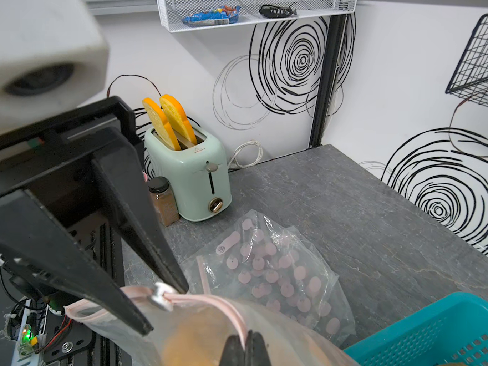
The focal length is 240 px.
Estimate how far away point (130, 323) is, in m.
0.108
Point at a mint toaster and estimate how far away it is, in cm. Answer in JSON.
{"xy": [194, 168], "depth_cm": 48.1}
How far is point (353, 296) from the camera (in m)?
0.442
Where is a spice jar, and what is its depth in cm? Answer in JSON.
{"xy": [158, 184], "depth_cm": 51.5}
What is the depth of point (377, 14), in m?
0.588
